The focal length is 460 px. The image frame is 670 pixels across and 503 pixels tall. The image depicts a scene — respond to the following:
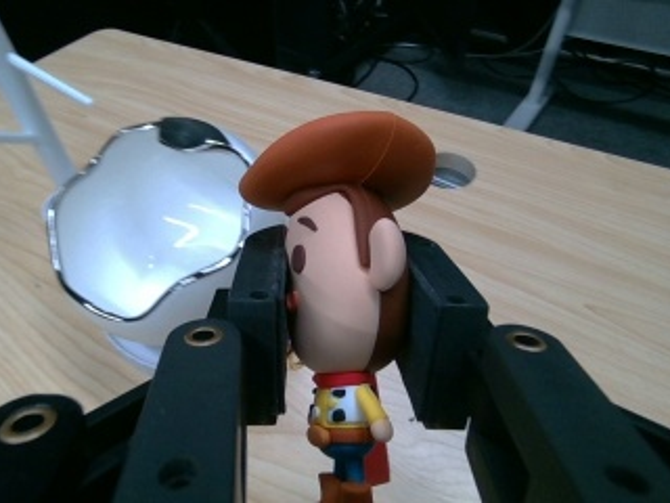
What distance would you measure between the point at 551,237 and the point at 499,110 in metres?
1.37

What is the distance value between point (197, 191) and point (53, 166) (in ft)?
0.39

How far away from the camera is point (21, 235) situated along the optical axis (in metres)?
0.36

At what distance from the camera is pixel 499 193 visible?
37.7 cm

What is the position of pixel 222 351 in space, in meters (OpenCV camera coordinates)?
(-0.017, 0.015, 0.067)

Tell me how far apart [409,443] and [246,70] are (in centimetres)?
44.8

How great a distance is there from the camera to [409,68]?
1764 millimetres

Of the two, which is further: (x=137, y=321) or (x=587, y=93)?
(x=587, y=93)

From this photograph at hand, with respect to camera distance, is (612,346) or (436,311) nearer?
(436,311)

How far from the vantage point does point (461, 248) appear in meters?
0.34

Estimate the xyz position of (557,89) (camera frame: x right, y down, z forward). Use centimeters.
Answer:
(78.6, -57.5, 166.9)

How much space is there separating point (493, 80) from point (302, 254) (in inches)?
71.45

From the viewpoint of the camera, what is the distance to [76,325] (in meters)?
0.30

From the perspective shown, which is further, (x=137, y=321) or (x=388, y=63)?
(x=388, y=63)

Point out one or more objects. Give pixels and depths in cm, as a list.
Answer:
- dish (141, 237): 30.0 cm
- post (15, 80): 27.6 cm

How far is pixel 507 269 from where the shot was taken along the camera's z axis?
1.066 ft

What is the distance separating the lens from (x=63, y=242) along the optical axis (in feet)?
0.82

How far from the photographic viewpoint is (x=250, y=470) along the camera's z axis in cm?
23.7
